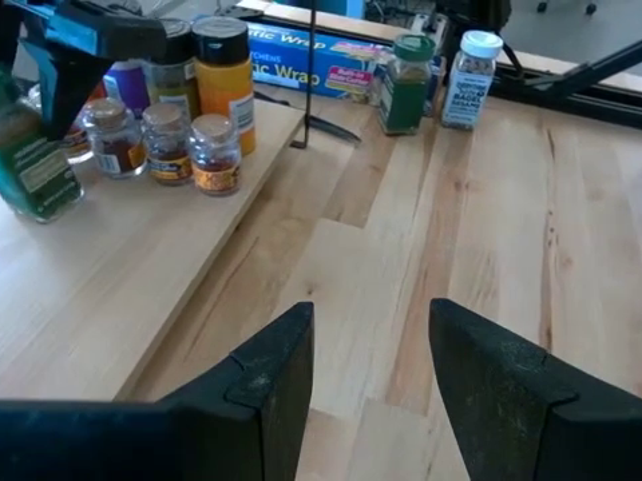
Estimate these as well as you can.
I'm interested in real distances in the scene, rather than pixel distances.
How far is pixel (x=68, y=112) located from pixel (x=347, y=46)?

About 36.7 cm.

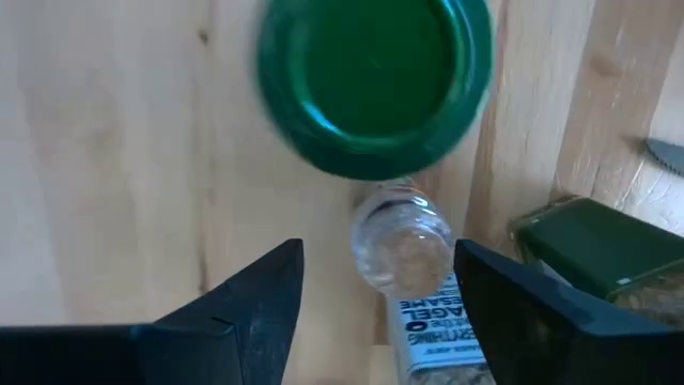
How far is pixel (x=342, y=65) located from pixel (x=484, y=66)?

About 2.7 cm.

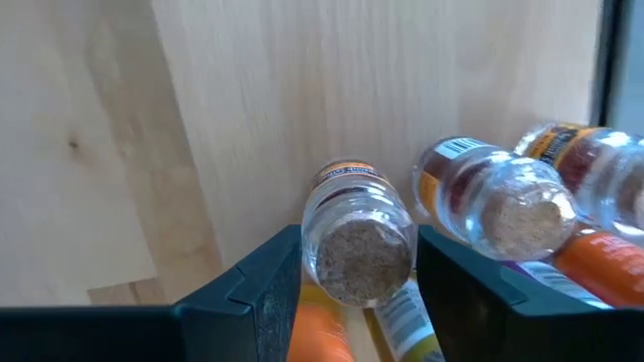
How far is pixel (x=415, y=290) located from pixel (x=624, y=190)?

About 8.5 cm.

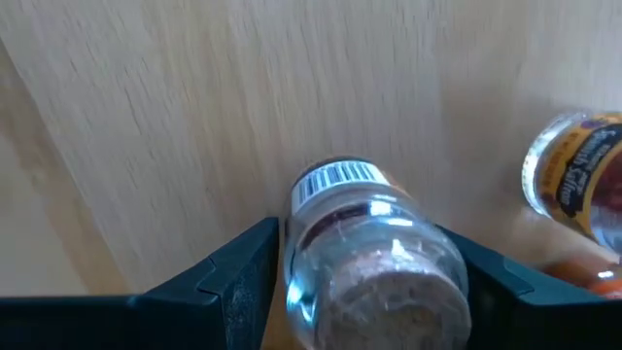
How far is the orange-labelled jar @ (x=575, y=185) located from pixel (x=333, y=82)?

About 7.9 cm.

